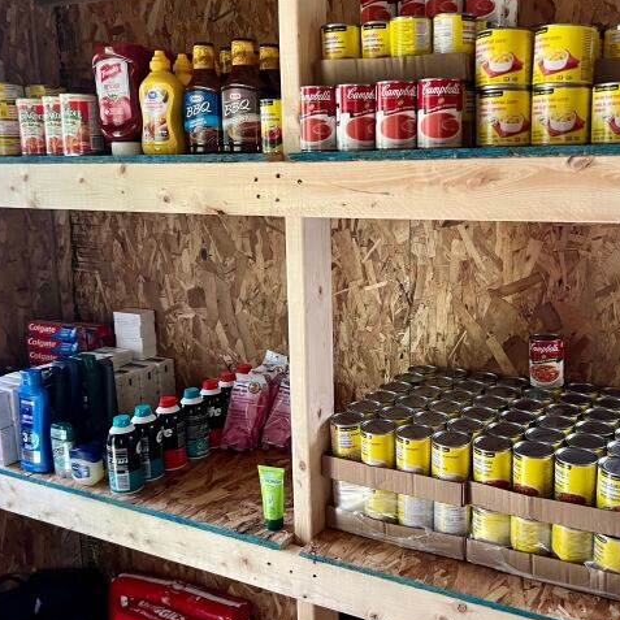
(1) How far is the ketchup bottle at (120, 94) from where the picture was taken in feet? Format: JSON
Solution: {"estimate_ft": 6.2}
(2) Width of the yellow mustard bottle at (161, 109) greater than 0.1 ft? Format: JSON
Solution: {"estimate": true}
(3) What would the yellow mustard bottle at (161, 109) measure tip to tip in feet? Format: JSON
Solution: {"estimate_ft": 0.6}
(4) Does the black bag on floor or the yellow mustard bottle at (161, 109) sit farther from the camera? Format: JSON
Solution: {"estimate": "black bag on floor"}
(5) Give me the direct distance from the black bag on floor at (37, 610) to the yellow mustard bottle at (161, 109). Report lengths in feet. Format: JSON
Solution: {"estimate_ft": 4.1}
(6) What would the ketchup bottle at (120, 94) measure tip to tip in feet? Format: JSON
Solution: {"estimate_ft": 0.6}
